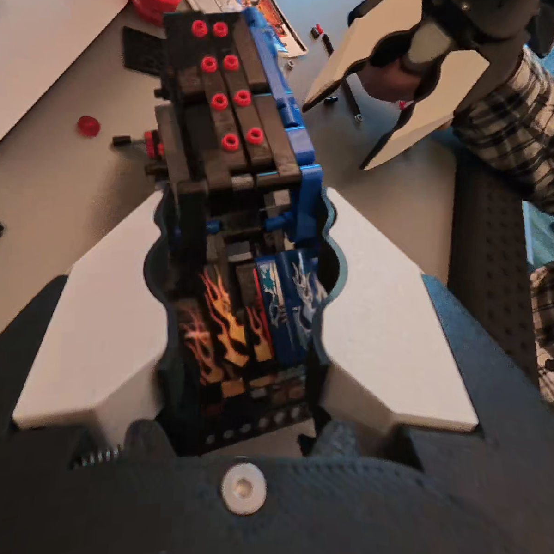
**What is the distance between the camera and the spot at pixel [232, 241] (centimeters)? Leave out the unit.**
14.0

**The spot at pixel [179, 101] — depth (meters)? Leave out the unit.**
0.128

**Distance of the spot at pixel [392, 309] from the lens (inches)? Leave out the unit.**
3.4

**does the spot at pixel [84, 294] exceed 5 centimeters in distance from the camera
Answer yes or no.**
Yes.

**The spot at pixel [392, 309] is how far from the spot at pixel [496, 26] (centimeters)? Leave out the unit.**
24.5

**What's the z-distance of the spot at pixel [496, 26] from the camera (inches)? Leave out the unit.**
9.0

